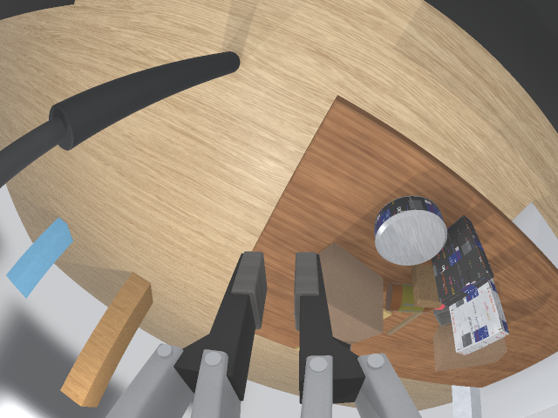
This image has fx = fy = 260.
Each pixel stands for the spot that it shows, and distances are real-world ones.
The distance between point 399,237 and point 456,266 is 3 inches.
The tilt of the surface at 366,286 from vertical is 0 deg.
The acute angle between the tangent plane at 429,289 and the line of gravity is 0 deg.
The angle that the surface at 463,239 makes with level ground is 90 deg.
